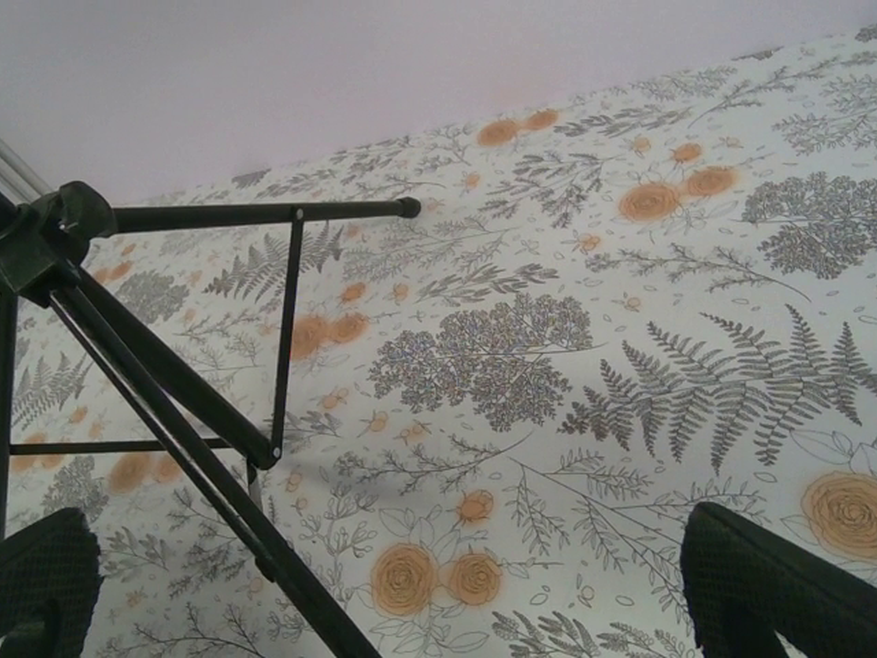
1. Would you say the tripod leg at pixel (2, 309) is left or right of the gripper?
Pretty sure it's left.
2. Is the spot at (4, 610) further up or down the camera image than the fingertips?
In the camera image, the spot at (4, 610) appears further down.
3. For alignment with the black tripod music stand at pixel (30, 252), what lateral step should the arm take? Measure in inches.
Close to 5.8 inches left.
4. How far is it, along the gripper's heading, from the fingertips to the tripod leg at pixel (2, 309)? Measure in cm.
Roughly 17.3 centimetres.
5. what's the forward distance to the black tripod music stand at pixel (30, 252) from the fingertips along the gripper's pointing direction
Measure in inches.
5.9 inches.
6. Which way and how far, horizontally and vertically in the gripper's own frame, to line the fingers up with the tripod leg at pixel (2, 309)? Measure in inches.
Go 7.2 inches left and 1.3 inches down.
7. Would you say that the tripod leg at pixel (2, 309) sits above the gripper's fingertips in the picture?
Yes.
